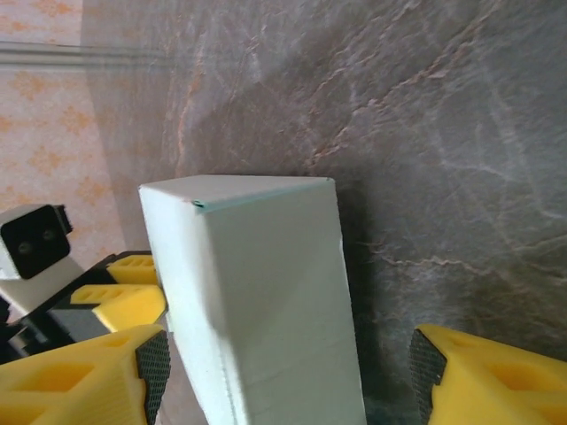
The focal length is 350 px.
Of the point at column 221, row 38 and the point at column 414, row 115, the more distant from the viewpoint is the point at column 221, row 38.
From where the picture was taken, the point at column 493, row 34 is about 7.4 cm away.
Relative to the camera, the point at column 259, row 408 sits at a depth of 10.2 cm.
